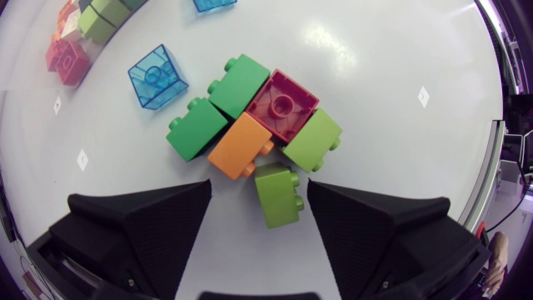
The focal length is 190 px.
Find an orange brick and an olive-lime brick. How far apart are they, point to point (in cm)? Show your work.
Orange brick: at (242, 145), depth ≈ 9.6 cm
Olive-lime brick: at (276, 193), depth ≈ 9.8 cm
Difference in the image plane ≈ 3.2 cm
Depth difference = 9.8 - 9.6 = 0.2 cm
Straight-line distance = √(difference in the image plane² + depth difference²) = √(3.2² + 0.2²) = 3.2 cm
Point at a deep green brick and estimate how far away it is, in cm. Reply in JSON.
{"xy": [197, 127], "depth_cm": 9.5}
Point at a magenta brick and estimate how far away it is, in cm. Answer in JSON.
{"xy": [283, 103], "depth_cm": 11.0}
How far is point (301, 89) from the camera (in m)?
0.10
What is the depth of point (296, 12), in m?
0.12
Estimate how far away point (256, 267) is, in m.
0.13
